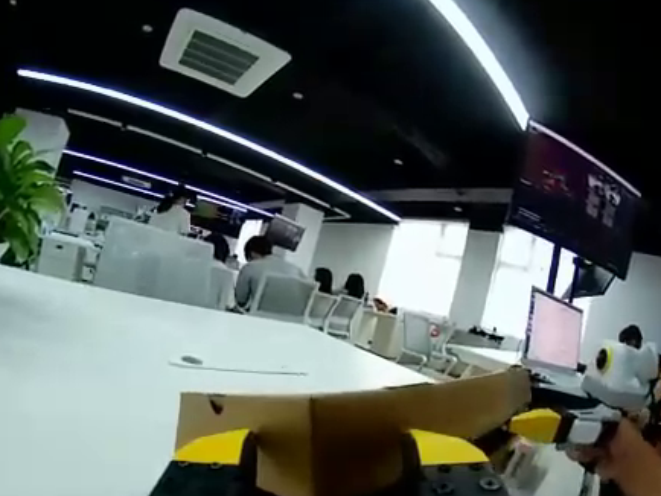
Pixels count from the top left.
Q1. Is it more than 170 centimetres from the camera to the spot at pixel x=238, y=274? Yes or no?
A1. Yes

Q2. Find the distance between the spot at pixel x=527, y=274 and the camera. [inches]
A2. Approximately 167.0 inches

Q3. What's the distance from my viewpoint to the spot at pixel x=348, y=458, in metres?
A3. Approximately 0.094 metres

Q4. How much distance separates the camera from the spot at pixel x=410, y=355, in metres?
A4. Approximately 2.806 metres

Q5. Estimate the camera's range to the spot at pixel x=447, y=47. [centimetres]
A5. Approximately 197.0 centimetres

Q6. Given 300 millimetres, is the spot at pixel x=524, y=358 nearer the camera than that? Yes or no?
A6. No

